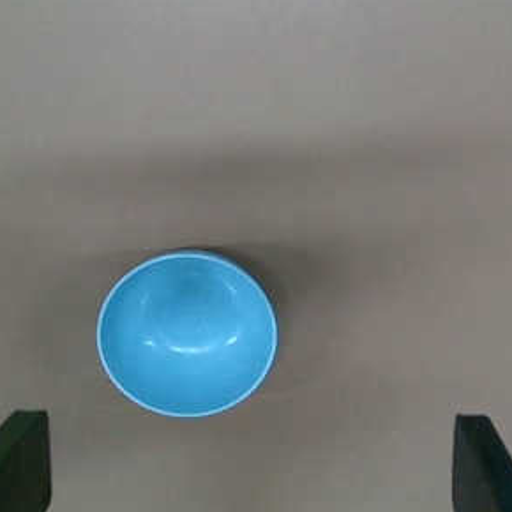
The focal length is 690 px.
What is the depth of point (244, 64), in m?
0.53
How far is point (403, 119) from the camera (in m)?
0.54
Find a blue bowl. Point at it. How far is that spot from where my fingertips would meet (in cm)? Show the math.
Where the fingertips would meet: pixel (255, 428), depth ≈ 16.4 cm
Blue bowl: pixel (184, 325), depth ≈ 56.1 cm
Forward = object depth - fingertip depth = 56.1 - 16.4 = 39.7 cm
Right of the fingertips ≈ -8.3 cm
Down from the fingertips ≈ 6.5 cm
Straight-line distance = √(forward² + right² + down²) = √(39.7² + (-8.3)² + 6.5²) = 41.1 cm
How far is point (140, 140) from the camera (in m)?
0.53
